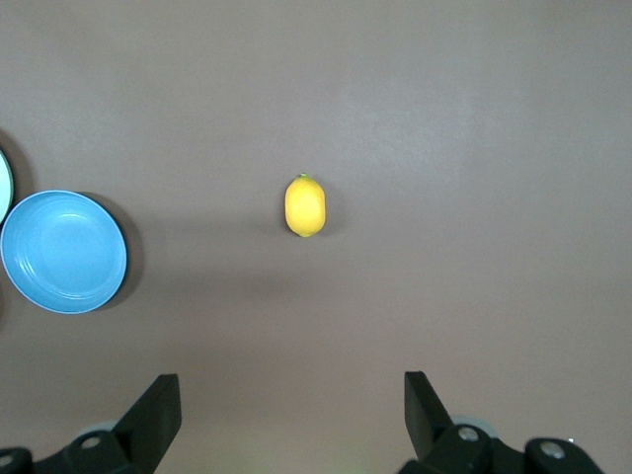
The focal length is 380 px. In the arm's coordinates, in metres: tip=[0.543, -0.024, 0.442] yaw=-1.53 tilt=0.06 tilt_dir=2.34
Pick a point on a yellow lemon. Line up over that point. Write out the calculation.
Yellow lemon: pixel (303, 195)
Spot straight below the gripper: (321, 232)
Offset right in the image ≈ -0.022 m
Offset up in the image ≈ 0.062 m
Image right, in the arm's axes = (cos(yaw), sin(yaw)) = (cos(-1.53), sin(-1.53)) = (0.041, -0.999)
Image up, in the arm's axes = (-sin(yaw), cos(yaw)) = (0.999, 0.041)
Move = offset right × image right + offset up × image up = -0.022 × (0.041, -0.999) + 0.062 × (0.999, 0.041) = (0.061, 0.025) m
New position = tip + move = (0.543, -0.024) + (0.061, 0.025) = (0.604, 0.001) m
Distance to move = √(0.061² + 0.025²) = 0.066 m
Already lined up (within 0.02 m)? 0.066 ≥ 0.02, so no
